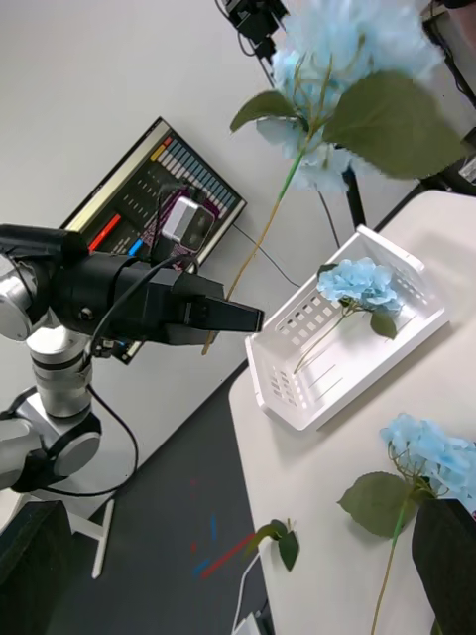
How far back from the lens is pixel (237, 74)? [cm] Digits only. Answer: 200.5
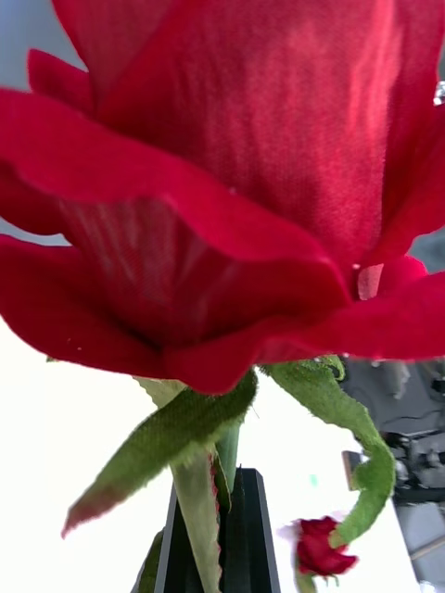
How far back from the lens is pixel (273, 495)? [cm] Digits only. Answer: 59.8
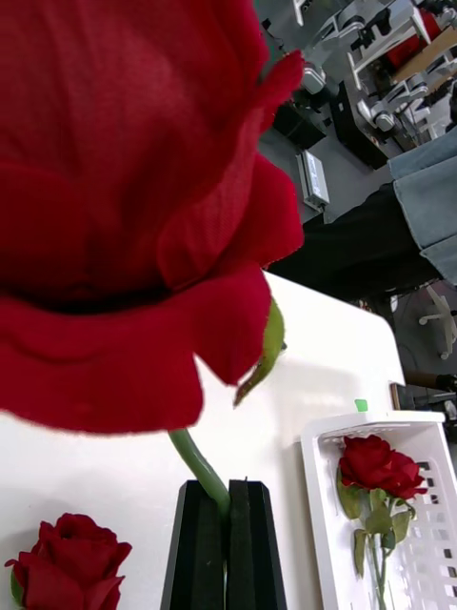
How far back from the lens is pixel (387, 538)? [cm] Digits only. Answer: 52.2
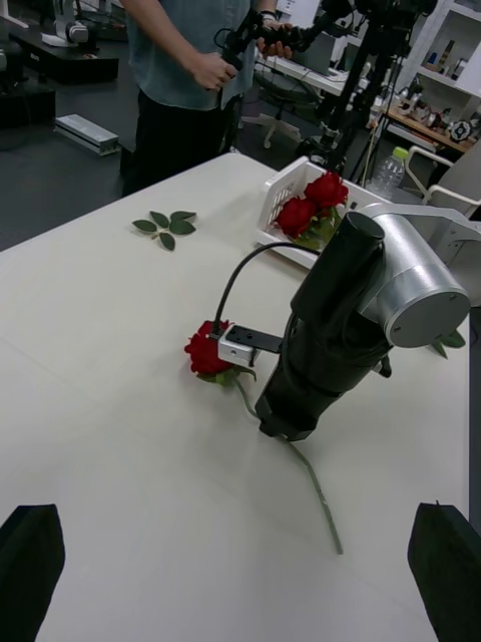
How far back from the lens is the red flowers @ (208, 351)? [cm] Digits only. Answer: 48.8
